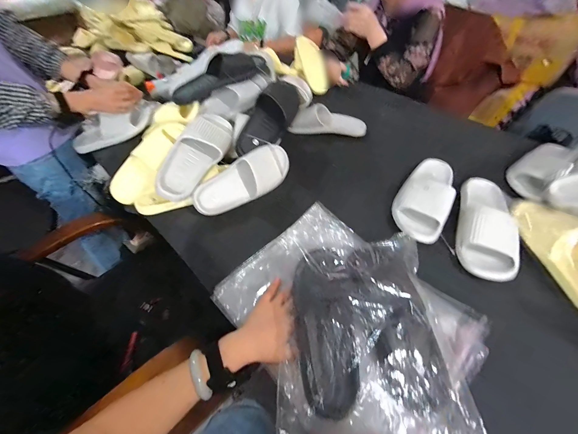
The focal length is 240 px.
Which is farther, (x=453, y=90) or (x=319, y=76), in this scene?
(x=453, y=90)

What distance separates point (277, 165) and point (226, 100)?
279 mm

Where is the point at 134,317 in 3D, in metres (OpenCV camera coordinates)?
(-0.534, 0.347, 0.843)

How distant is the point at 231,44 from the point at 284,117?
0.32 metres

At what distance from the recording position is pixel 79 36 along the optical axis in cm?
148.8

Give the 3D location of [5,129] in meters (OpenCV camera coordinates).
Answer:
(-0.727, -0.226, 0.624)

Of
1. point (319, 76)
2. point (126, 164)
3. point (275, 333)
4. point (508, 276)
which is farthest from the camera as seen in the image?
point (319, 76)

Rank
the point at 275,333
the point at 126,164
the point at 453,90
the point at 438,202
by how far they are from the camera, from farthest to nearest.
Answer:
the point at 453,90, the point at 126,164, the point at 438,202, the point at 275,333

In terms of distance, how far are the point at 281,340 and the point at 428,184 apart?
475 mm

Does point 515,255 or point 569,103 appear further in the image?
point 569,103

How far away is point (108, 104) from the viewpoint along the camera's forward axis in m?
0.74

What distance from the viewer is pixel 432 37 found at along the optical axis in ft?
3.10

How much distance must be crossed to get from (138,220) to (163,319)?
0.57 meters

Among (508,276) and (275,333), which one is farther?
(508,276)

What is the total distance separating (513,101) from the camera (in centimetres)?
163.2

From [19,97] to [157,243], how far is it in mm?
578

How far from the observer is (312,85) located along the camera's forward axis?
99.3cm

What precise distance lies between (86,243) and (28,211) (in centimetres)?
40.6

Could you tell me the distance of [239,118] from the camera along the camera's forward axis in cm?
66.7

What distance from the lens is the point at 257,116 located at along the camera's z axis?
63.9 centimetres

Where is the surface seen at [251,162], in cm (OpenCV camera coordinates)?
(-9.1, -13.2, 59.2)

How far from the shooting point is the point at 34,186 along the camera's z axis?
2.571ft

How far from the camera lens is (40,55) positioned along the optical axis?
2.495 feet
